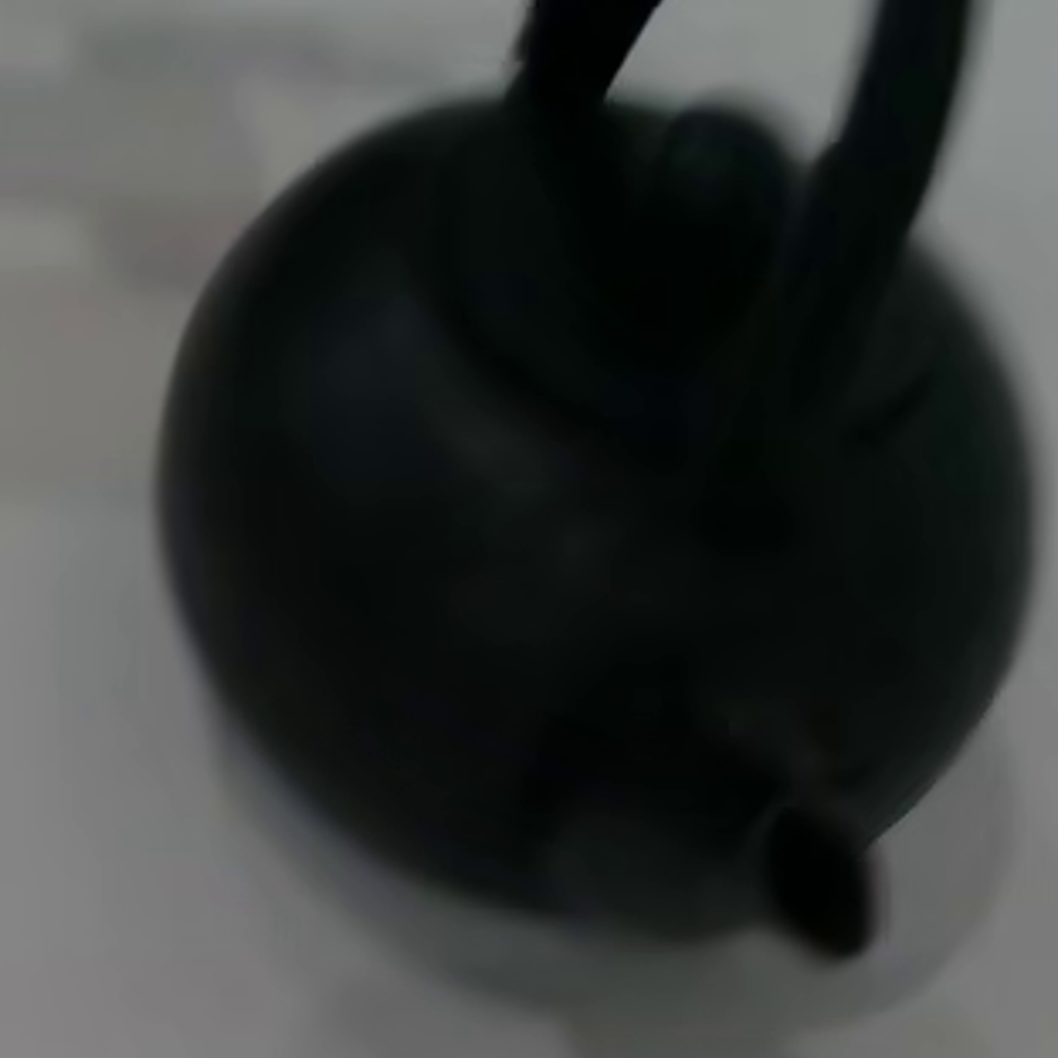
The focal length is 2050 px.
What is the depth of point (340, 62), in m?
0.48
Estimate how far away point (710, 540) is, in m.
0.26
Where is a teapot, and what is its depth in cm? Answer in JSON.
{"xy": [520, 571], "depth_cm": 26.6}
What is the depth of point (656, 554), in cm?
26.3
